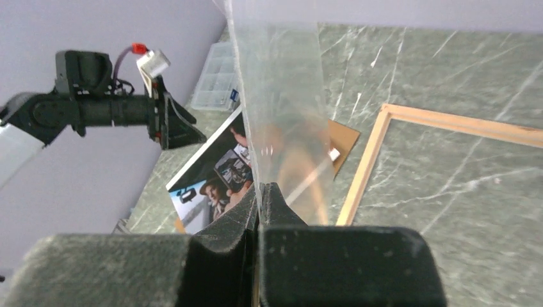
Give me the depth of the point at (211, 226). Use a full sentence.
Along the camera's viewing axis, the point at (211, 226) is 8.8 cm out.
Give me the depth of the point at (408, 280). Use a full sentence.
Along the camera's viewing axis, the point at (408, 280) is 3.0 cm out.
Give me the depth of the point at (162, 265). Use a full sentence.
Along the camera's viewing axis, the point at (162, 265) is 3.1 cm out.
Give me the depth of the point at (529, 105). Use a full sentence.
Along the camera's viewing axis, the point at (529, 105) is 42.2 cm out.
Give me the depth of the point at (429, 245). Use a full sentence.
Along the camera's viewing axis, the point at (429, 245) is 43.0 cm out.
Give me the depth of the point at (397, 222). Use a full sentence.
Along the camera's viewing axis, the point at (397, 222) is 46.3 cm out.
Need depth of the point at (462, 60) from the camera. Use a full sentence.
The distance between the lens and the point at (462, 60) is 49.1 cm.
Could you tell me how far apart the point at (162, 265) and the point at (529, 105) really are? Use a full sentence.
The distance of the point at (162, 265) from the point at (529, 105) is about 56.7 cm.
